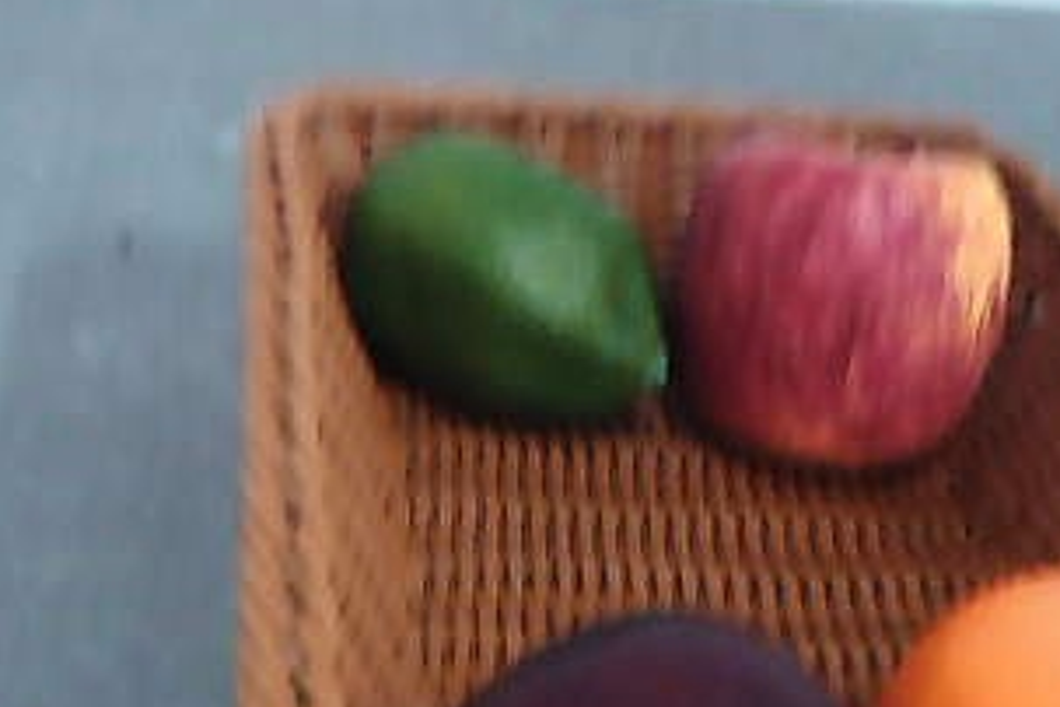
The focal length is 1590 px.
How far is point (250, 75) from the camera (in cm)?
59.0
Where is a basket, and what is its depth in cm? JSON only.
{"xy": [428, 540], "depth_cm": 33.4}
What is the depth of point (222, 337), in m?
0.42
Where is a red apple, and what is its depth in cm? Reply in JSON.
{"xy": [837, 292], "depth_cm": 32.9}
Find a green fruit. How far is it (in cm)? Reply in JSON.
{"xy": [498, 278], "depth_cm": 34.5}
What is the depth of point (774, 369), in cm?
33.9
